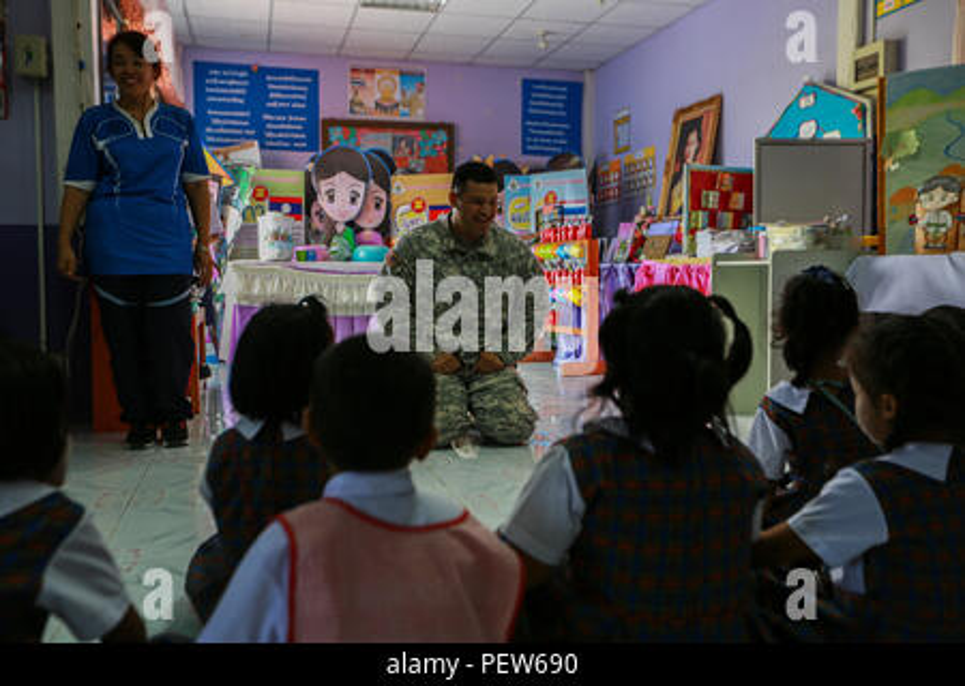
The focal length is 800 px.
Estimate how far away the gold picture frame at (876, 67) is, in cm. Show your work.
Opposite edges: (875, 40), (874, 85)
Physical span ~ 21.4 cm
Span in the image = sqrt((875 - 874)**2 + (85 - 40)**2) = 45 px
Depth = focal length * physical span / span in the image = 800 * 21.4 / 45 = 380.4 cm
